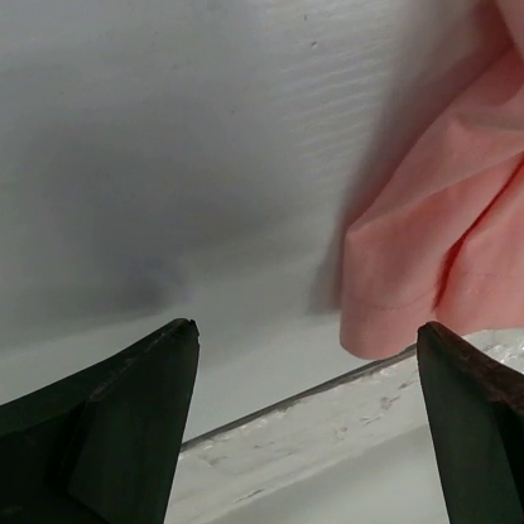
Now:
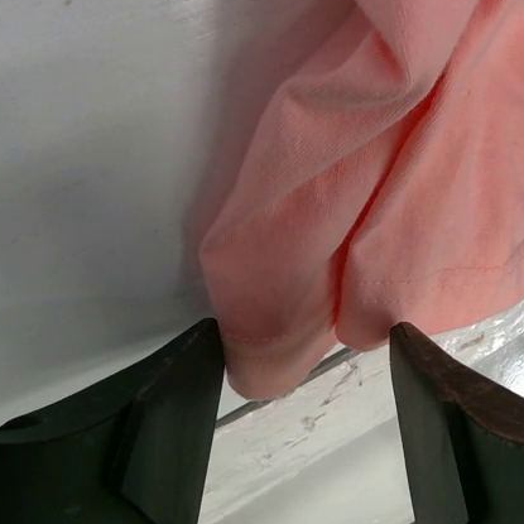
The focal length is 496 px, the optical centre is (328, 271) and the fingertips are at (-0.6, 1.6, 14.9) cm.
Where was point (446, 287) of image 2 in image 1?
out of view
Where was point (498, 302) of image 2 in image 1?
out of view
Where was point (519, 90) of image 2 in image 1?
out of view
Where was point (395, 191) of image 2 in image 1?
[510, 201]
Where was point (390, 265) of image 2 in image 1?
[495, 262]
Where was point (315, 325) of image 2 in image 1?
[421, 307]
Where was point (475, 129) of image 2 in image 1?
out of view
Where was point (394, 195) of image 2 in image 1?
[509, 204]
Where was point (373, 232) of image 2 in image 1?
[485, 233]
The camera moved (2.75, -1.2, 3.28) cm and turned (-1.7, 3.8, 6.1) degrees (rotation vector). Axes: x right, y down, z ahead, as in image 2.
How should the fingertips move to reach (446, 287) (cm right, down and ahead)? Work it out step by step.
Same point in image 1: out of view, so can't triangulate
Estimated depth ~ 15.9 cm
Right of the camera = (x - centre x) * depth / focal length = (446 - 328) * 15.9 / 496 = 3.8 cm
Down from the camera = (y - centre y) * depth / focal length = (287 - 271) * 15.9 / 496 = 0.5 cm
From the fingertips = (right, down, depth) - fingertips = (3.8, 0.5, 15.9) - (-0.6, 1.6, 14.9) = (4.4, -1.1, 1.0) cm
Between the fingers? maybe
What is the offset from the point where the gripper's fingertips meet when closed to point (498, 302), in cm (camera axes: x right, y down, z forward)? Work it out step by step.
Same point in image 1: out of view, so can't triangulate
Estimated depth ~ 18.0 cm
Right of the camera = (x - centre x) * depth / focal length = (498 - 328) * 18.0 / 496 = 6.2 cm
Down from the camera = (y - centre y) * depth / focal length = (302 - 271) * 18.0 / 496 = 1.1 cm
From the fingertips = (right, down, depth) - fingertips = (6.2, 1.1, 18.0) - (-0.6, 1.6, 14.9) = (6.8, -0.5, 3.1) cm
Between the fingers? no
